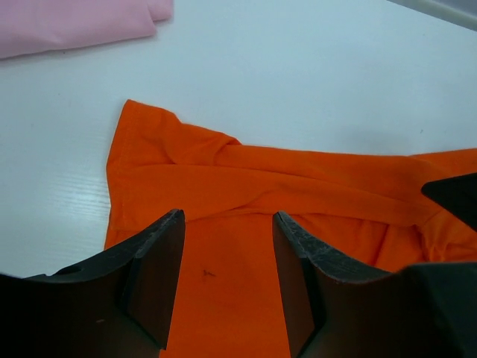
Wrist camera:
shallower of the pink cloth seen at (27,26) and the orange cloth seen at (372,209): The pink cloth
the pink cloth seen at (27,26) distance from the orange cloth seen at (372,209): 41.0 cm
